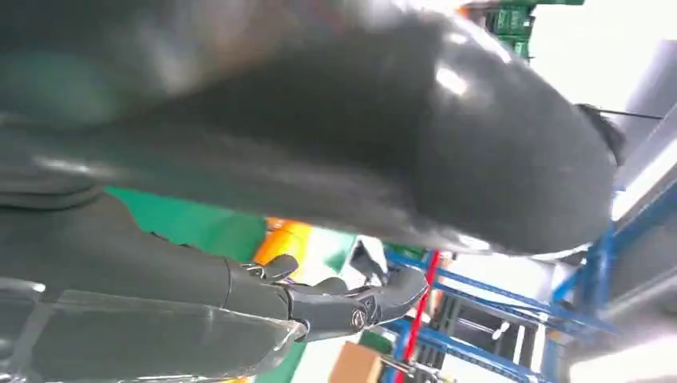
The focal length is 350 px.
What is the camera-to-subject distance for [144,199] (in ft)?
1.075

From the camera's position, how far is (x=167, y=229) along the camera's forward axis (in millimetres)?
360

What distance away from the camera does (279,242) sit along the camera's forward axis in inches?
19.82

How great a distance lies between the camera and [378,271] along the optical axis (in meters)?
1.230
